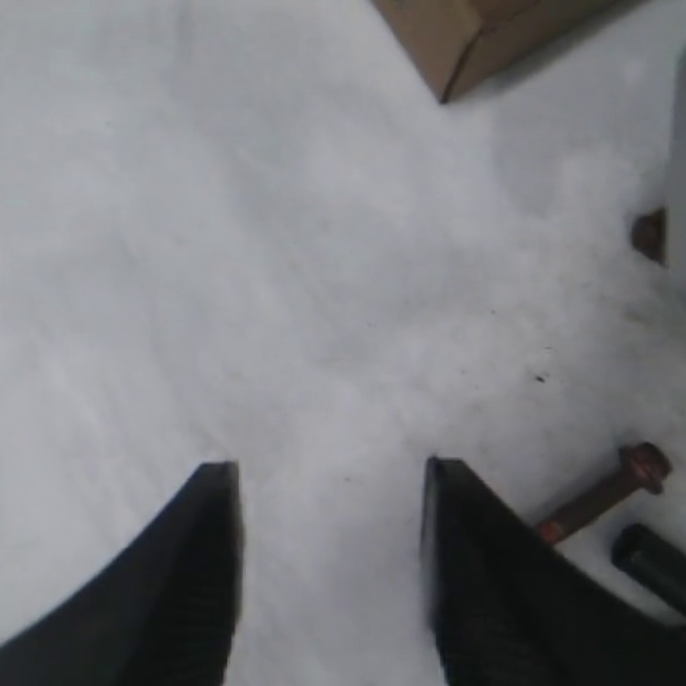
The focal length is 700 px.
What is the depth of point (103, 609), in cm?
7.4
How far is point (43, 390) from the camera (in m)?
0.260
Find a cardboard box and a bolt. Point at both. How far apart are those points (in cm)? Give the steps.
Cardboard box: at (459, 42), depth ≈ 24.9 cm
Bolt: at (646, 468), depth ≈ 25.1 cm
Offset across the image ≈ 16.4 cm
Depth offset = 25.1 - 24.9 = 0.2 cm
Straight-line distance = √(offset across the image² + depth offset²) = √(16.4² + 0.2²) = 16.4 cm
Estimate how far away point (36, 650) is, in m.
0.066
